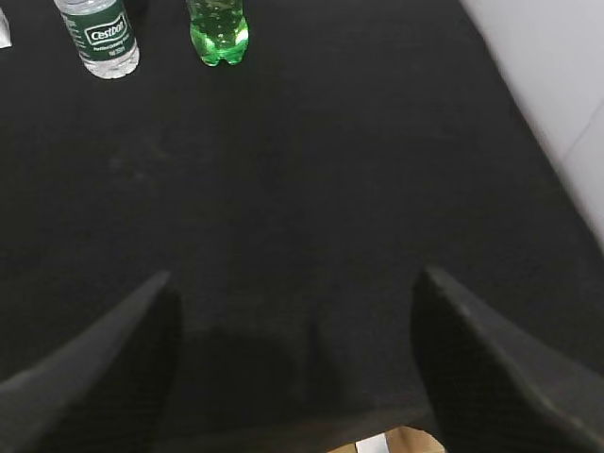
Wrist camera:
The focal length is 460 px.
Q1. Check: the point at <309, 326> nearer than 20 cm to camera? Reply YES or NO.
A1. NO.

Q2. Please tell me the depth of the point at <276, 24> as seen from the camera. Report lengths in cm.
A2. 52.5 cm.

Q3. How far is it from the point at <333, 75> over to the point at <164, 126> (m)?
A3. 0.178 m.

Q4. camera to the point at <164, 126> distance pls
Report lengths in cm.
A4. 43.6 cm.

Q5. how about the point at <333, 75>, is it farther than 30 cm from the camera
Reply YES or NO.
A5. YES.

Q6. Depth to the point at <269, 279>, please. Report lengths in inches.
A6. 13.9 in.

